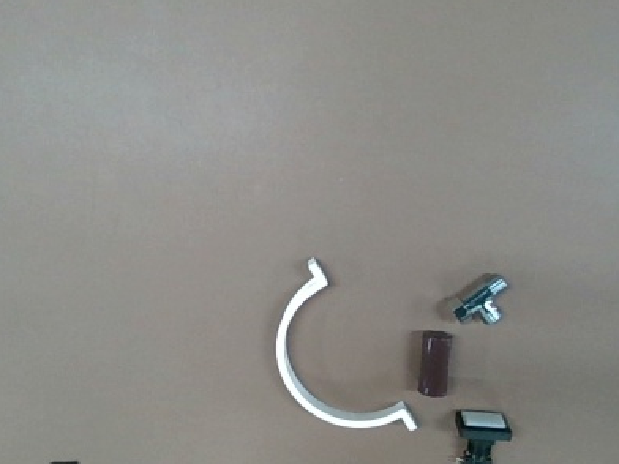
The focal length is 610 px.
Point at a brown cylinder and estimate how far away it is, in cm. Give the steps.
Pixel: (433, 376)
Endpoints: (431, 396), (437, 332)
Apparent size = √((437 − 431)² + (396 − 332)²) = 64 px
True size ≈ 6.5 cm
Distance = focal length × true size / apparent size = 610 × 6.5 / 64 = 62.0 cm
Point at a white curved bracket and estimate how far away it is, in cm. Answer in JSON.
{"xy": [321, 411], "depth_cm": 62.2}
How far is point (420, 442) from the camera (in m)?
0.639
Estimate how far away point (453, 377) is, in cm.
62.6
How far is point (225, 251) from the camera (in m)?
0.624
